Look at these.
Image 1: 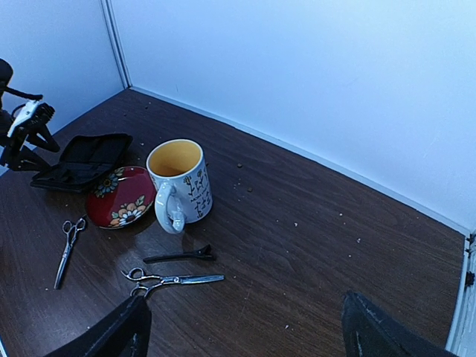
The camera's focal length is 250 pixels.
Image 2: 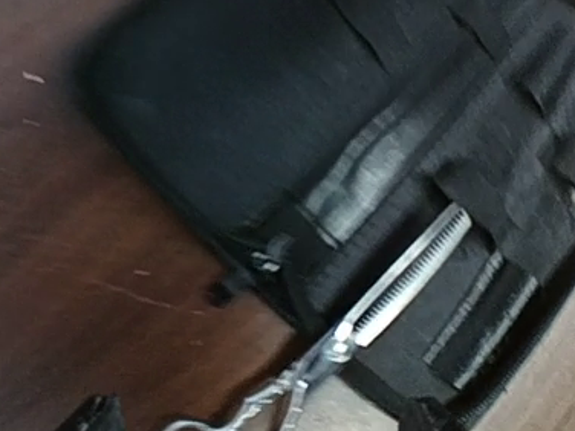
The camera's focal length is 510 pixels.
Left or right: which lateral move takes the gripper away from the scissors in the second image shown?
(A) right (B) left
(B) left
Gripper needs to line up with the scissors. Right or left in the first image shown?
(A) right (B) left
(B) left
